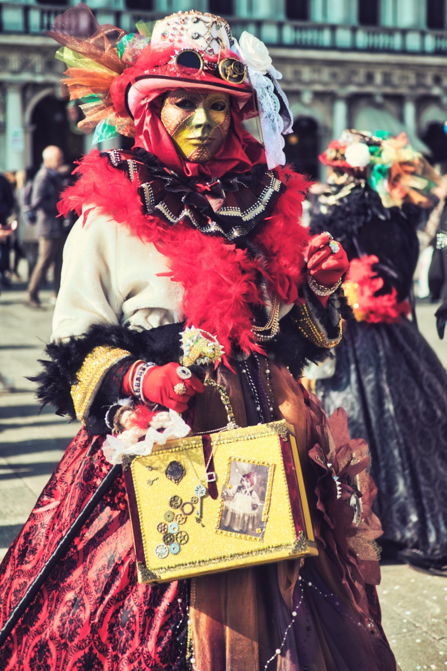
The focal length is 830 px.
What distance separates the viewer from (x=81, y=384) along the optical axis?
6.76 ft

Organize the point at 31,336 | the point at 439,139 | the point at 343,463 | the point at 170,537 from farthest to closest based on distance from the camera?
the point at 439,139 → the point at 31,336 → the point at 343,463 → the point at 170,537

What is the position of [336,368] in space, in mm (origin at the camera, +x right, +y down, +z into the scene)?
(564, 163, 4121)

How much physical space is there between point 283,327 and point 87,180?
678mm

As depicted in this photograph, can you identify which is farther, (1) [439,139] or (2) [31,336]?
(1) [439,139]

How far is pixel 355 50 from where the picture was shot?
74.4 feet

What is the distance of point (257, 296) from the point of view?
2205 mm

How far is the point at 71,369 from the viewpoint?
2.08 metres

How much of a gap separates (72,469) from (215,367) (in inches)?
19.3

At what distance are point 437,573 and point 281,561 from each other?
1.82 metres

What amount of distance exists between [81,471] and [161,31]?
122 centimetres

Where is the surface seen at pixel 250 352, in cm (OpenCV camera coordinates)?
(7, 5, 220)

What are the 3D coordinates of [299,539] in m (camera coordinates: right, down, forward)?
(0.18, 0.48, 1.95)

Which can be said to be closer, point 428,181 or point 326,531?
point 326,531

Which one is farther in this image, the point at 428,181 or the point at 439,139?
the point at 439,139

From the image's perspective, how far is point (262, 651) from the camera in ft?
6.58

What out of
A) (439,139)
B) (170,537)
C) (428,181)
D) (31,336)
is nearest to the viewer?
(170,537)

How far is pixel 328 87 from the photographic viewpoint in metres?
22.4

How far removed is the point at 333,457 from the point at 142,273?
73 cm

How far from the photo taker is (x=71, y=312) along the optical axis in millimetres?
2111

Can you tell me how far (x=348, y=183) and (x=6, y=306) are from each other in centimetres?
723

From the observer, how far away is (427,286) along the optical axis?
3.94 metres

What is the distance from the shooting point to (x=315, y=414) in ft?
7.69
